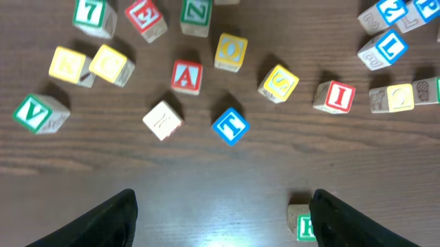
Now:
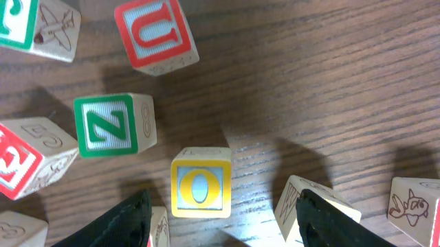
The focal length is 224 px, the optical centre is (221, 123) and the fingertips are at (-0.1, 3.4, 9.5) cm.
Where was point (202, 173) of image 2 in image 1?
[233, 43]
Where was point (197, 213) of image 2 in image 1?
[227, 61]
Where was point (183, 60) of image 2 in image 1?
out of view
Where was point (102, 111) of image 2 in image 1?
[196, 4]
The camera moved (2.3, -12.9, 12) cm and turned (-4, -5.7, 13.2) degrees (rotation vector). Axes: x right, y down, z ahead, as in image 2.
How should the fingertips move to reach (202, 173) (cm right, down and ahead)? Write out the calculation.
In image 1: (233, 43)
Lens distortion: small
Corrected for the turn = (233, 43) rotated by (4, 5.7, -13.2) degrees = (235, 21)
Parallax in y = 21 - 173 = -152 px
Pixels from centre = 21 - 123 = -102 px
Depth = (focal length * move down - pixels from centre * move ahead) / parallax = (224 * (-12.9) - (-102) * 12) / (-152) = (-2889.6 - (-1224)) / (-152) = -1665.6 / (-152) = 11.0 cm
Right of the camera = (x - centre x) * depth / focal length = (202 - 221) * 11.0 / 224 = -0.9 cm
Down from the camera = (y - centre y) * depth / focal length = (173 - 123) * 11.0 / 224 = 2.5 cm
Offset = (right, down, depth) - fingertips = (-0.9, 2.5, 11.0) - (-0.1, 3.4, 9.5) = (-0.8, -0.9, 1.5) cm
Would closing now pinch that exact spot? no
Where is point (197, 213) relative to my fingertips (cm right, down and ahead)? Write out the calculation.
In image 1: (227, 61)
Lens distortion: small
Corrected for the turn = (227, 61) rotated by (4, 5.7, -13.2) degrees = (233, 41)
Parallax in y = 41 - 213 = -172 px
Pixels from centre = 41 - 123 = -82 px
Depth = (focal length * move down - pixels from centre * move ahead) / parallax = (224 * (-12.9) - (-82) * 12) / (-172) = (-2889.6 - (-984)) / (-172) = -1905.6 / (-172) = 11.1 cm
Right of the camera = (x - centre x) * depth / focal length = (197 - 221) * 11.1 / 224 = -1.2 cm
Down from the camera = (y - centre y) * depth / focal length = (213 - 123) * 11.1 / 224 = 4.5 cm
Offset = (right, down, depth) - fingertips = (-1.2, 4.5, 11.1) - (-0.1, 3.4, 9.5) = (-1.1, 1.1, 1.6) cm
Would closing now pinch that exact spot? maybe
